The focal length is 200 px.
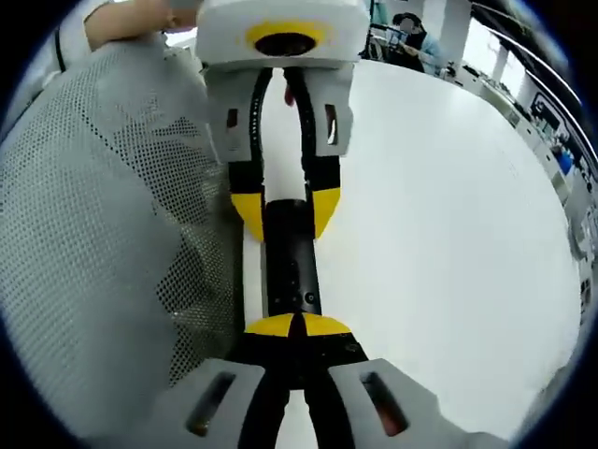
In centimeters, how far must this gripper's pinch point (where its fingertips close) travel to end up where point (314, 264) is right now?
3.9

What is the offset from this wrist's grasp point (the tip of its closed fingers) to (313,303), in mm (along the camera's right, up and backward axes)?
(0, -4, -13)

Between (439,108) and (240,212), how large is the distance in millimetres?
519

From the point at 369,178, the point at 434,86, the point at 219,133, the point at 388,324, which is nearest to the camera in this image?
the point at 219,133

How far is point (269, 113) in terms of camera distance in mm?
279

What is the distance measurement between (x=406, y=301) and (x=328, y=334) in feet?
0.34

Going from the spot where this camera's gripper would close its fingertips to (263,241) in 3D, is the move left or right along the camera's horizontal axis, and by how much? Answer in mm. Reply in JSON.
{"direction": "left", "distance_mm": 42}

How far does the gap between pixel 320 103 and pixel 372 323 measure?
0.545ft

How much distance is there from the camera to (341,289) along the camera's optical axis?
15.4cm

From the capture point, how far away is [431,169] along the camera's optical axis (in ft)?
0.71

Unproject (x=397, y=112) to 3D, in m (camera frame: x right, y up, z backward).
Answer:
(0.188, 0.211, -0.292)

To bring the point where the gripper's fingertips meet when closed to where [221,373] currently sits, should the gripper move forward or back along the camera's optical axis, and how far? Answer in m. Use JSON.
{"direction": "back", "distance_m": 0.077}

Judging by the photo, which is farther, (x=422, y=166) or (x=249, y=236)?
(x=422, y=166)

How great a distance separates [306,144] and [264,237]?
0.276ft

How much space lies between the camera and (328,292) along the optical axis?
154 mm

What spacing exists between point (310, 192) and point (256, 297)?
94mm

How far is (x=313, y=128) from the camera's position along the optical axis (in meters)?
0.12

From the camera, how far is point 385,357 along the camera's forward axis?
0.12 metres

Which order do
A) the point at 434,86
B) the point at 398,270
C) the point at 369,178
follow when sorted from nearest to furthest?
1. the point at 398,270
2. the point at 369,178
3. the point at 434,86

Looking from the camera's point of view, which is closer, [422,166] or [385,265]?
[385,265]

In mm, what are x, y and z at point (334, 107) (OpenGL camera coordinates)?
(23, 74, -106)

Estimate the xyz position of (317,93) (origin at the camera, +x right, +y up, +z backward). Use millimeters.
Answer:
(12, 80, -99)

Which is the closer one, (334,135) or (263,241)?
(334,135)

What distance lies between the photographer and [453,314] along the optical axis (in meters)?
0.13

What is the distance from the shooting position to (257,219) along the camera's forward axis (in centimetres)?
15.0

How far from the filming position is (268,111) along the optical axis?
28.2 centimetres

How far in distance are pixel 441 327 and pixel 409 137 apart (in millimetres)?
267
